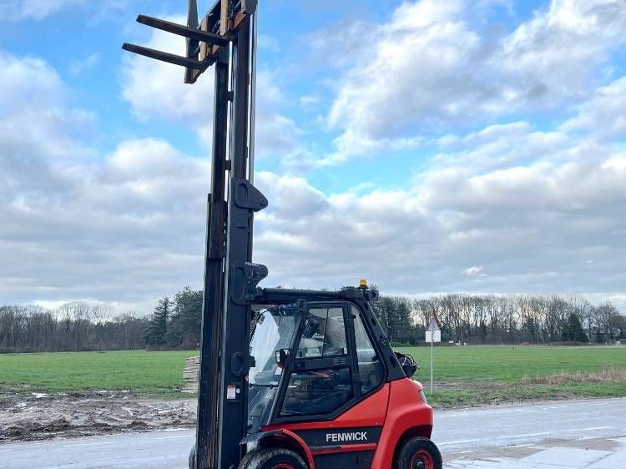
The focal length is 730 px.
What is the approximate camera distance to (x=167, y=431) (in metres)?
15.3

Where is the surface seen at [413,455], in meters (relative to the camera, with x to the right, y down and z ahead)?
(1.10, 2.41, 8.08)

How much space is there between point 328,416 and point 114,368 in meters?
41.2

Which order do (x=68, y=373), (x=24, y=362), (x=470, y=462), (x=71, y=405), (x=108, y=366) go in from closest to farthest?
(x=470, y=462) → (x=71, y=405) → (x=68, y=373) → (x=108, y=366) → (x=24, y=362)

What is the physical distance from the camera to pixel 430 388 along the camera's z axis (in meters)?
26.7

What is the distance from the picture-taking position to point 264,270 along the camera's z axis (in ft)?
24.9

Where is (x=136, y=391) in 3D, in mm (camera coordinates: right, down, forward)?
(-6178, 5497, 25510)

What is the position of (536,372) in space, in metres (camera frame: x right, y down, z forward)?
(11.87, 7.34, 39.33)

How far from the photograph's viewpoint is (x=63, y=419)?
55.1ft

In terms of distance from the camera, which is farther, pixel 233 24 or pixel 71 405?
pixel 71 405

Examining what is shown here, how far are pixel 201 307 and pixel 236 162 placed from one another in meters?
1.77

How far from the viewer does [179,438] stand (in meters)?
14.1

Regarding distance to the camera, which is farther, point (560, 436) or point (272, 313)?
point (560, 436)

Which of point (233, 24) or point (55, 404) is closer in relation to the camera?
point (233, 24)

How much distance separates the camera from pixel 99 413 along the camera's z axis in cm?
1862

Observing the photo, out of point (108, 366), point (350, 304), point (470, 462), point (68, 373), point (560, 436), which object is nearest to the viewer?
point (350, 304)

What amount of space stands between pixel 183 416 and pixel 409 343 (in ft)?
31.0

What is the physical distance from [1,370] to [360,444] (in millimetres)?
40023

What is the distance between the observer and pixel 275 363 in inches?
301

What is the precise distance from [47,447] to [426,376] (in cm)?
2499

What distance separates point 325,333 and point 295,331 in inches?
14.5

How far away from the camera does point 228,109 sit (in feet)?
26.8

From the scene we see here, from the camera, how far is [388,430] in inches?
305
